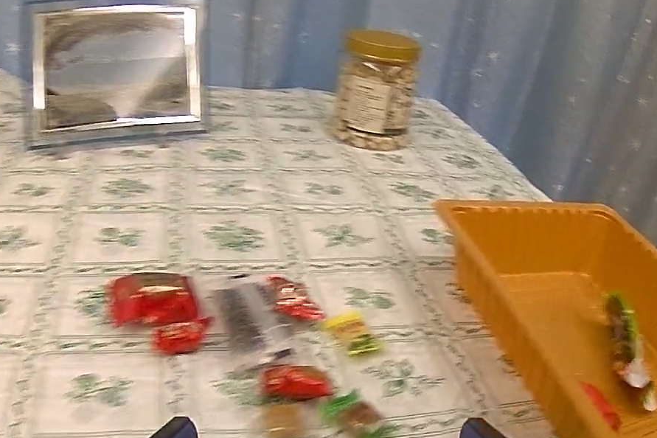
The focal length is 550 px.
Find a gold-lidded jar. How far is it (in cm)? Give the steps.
Pixel: (376, 89)
Opposite edges: (338, 84), (414, 94)
Apparent size = sqrt((414 - 338)**2 + (94 - 84)**2) = 77 px
Physical size ~ 9.6 cm
Depth = focal length * physical size / apparent size = 550 * 9.6 / 77 = 68.6 cm
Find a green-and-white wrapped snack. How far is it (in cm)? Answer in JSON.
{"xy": [625, 343], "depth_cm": 40.0}
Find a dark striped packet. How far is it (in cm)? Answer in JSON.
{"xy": [245, 321], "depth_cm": 37.3}
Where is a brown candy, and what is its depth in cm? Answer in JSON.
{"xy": [282, 422], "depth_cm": 32.3}
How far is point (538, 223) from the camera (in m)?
0.487
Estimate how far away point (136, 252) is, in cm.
44.4
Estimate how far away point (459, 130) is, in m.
0.810
